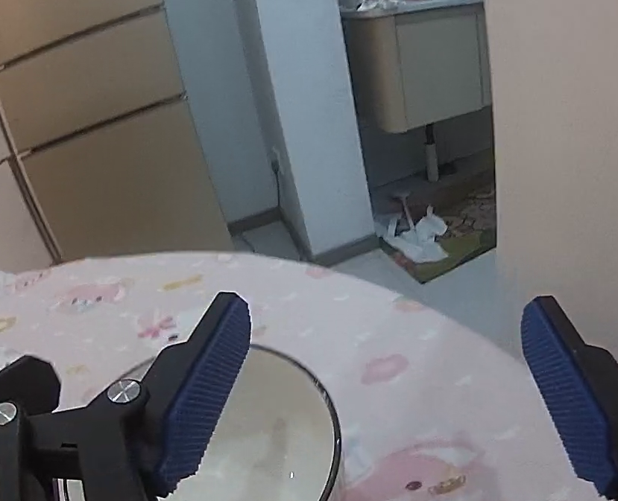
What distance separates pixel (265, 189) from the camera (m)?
Roughly 1.887m
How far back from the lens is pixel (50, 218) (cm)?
Roughly 116.6cm
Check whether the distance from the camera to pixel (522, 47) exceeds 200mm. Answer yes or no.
Yes
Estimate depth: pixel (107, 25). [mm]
Roughly 977mm
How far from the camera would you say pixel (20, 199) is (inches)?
Roughly 58.9in
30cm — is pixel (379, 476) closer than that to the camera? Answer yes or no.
Yes
